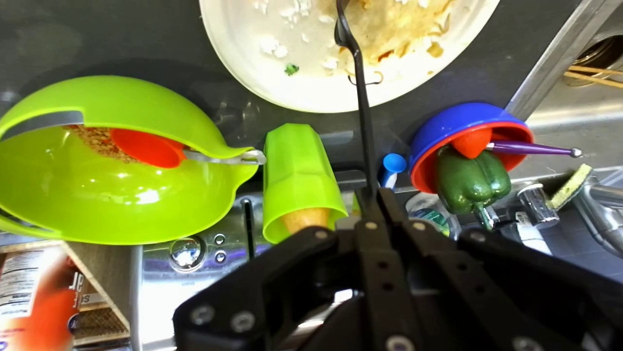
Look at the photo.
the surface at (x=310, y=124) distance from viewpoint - 39 cm
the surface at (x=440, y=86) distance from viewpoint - 37 cm
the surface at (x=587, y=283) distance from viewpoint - 10 cm
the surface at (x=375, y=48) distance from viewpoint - 31 cm
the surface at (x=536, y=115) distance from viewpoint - 64 cm
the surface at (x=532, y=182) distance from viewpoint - 62 cm
